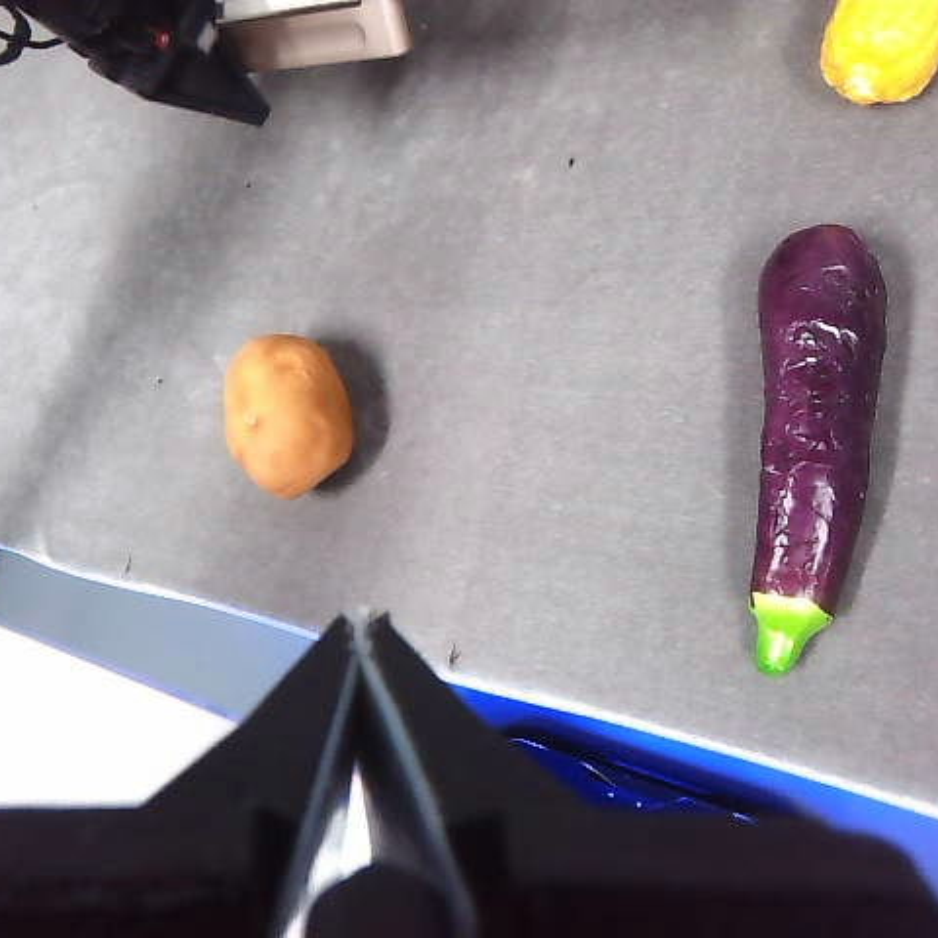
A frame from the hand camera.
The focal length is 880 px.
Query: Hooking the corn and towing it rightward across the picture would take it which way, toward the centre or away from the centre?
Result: away from the centre
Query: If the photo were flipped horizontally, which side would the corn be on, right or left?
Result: left
